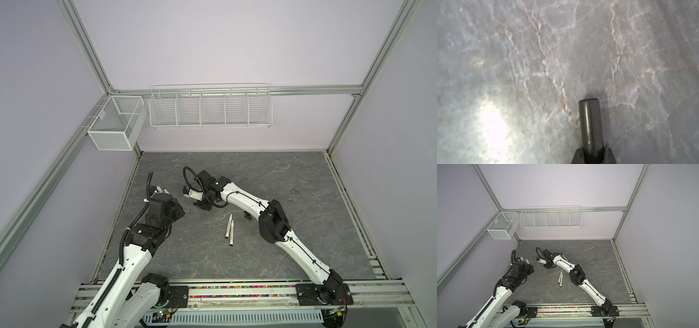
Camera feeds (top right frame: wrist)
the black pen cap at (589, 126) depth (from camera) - 9.1cm
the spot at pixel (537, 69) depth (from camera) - 10.2cm
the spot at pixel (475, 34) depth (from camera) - 10.6cm
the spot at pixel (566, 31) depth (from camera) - 10.0cm
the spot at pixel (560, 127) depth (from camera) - 10.2cm
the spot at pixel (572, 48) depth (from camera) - 10.0cm
